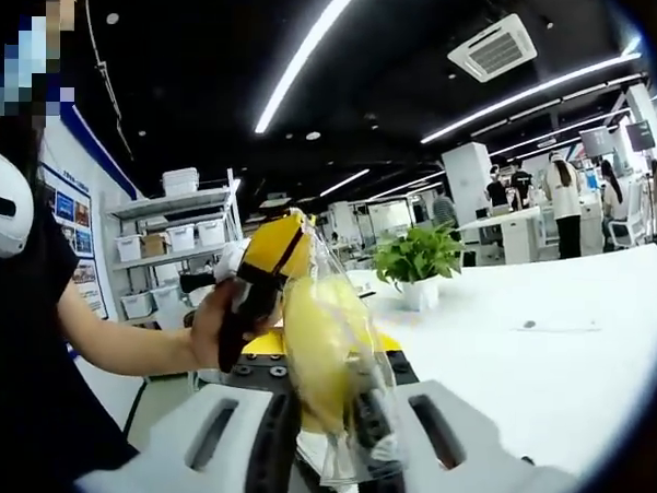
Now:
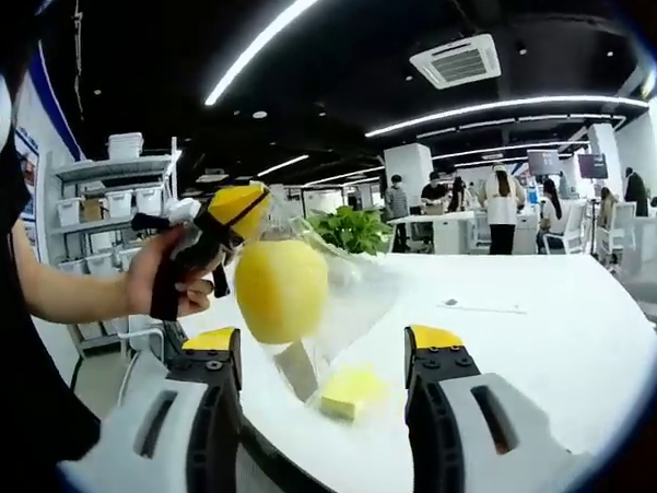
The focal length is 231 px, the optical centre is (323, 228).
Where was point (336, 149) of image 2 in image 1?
[394, 159]
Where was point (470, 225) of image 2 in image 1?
[537, 223]
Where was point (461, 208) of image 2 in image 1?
[525, 204]
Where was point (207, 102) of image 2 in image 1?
[256, 130]
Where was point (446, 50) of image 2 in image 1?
[480, 40]
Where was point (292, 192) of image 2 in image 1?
[357, 208]
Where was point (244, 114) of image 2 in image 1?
[297, 137]
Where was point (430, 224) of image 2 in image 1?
[498, 227]
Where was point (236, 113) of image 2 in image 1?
[289, 136]
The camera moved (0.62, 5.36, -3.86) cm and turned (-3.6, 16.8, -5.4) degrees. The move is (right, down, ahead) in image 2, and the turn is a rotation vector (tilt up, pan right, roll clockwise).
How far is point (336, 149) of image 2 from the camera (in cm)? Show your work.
Same point in image 1: (394, 159)
Lens distortion: small
Without the rotation = (394, 159) rotated by (3.6, -16.8, 5.4) degrees = (331, 150)
Shift in x = 331 - 336 = -5 px, too small to triangulate
Depth by eye ≈ 524.1 cm
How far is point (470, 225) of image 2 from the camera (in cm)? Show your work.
Same point in image 1: (537, 223)
Lens distortion: too large to triangulate
Depth by eye ≈ 283.3 cm
